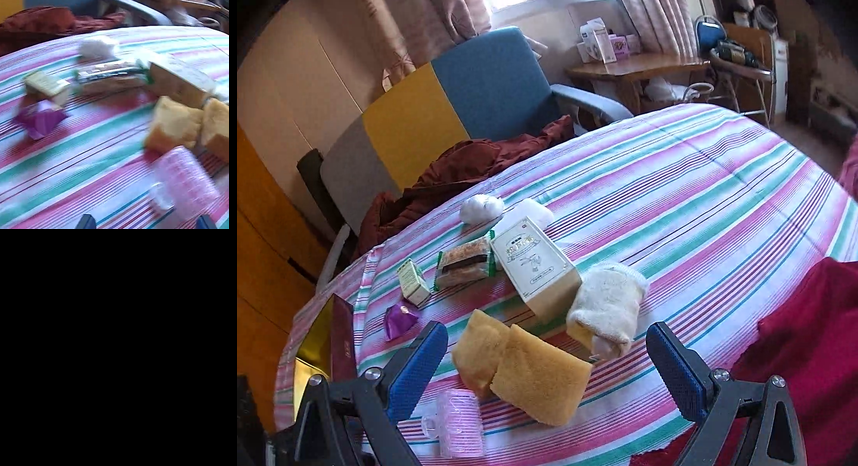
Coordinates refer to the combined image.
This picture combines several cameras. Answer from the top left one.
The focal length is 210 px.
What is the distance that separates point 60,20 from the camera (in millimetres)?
526

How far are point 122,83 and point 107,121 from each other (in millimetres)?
64

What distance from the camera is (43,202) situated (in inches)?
7.01

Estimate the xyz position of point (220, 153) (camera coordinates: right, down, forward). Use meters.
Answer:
(0.125, 0.042, 0.216)

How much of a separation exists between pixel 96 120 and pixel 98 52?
165mm

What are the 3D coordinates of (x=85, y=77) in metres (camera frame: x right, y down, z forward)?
(-0.043, -0.054, 0.297)

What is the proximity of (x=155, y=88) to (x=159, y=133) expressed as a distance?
0.368ft

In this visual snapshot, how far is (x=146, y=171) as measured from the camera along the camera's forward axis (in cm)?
21.3

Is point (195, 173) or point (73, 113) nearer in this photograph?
point (195, 173)

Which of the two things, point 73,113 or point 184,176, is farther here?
point 73,113

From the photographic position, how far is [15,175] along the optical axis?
0.197m

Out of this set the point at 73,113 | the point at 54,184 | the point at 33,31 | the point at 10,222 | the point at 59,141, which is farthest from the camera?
the point at 33,31

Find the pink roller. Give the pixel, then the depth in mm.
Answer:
(183,184), 170 mm

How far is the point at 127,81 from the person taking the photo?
0.965ft

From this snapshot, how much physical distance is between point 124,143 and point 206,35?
54.1cm

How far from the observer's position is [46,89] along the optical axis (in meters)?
0.257

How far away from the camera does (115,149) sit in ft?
0.767

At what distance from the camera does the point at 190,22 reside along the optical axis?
105.4 cm
